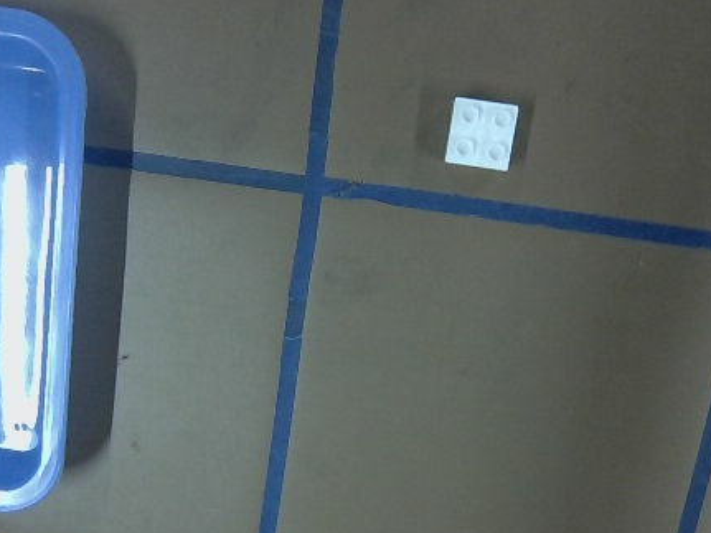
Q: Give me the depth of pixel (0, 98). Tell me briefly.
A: 16.2 inches, roughly.
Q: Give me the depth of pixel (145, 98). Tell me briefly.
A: 16.1 inches, roughly.
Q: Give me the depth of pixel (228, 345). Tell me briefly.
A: 16.8 inches, roughly.
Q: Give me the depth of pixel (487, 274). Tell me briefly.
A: 16.3 inches, roughly.
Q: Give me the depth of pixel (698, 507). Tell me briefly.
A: 16.8 inches, roughly.
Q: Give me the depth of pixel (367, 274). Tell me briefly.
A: 16.4 inches, roughly.
